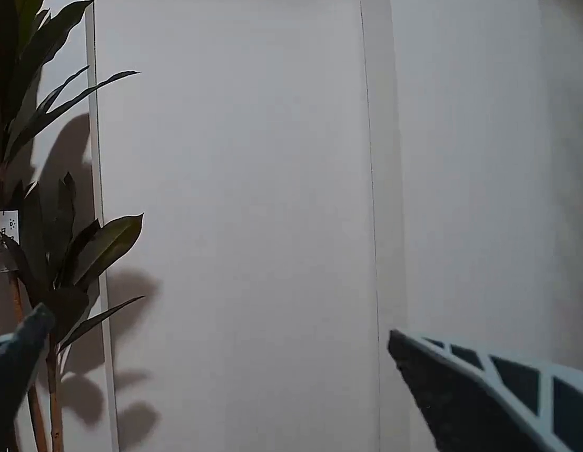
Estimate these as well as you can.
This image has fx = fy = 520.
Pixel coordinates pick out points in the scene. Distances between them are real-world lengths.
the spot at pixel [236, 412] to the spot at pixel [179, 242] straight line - 0.53 meters
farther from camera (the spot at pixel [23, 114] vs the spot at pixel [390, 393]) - The spot at pixel [390, 393]
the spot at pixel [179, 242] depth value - 1.42 meters
